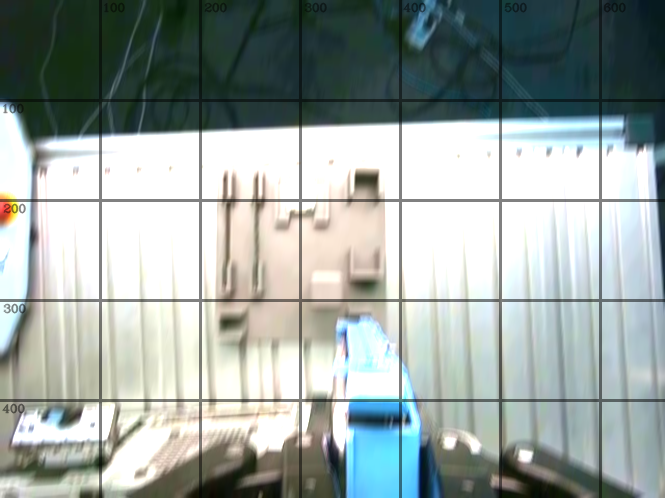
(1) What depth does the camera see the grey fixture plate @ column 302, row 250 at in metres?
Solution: 0.499 m.
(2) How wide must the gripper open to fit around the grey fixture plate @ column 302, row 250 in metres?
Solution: 0.202 m.
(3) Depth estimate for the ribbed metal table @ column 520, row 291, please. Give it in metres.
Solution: 0.512 m.
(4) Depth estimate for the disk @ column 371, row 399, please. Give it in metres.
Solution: 0.109 m.
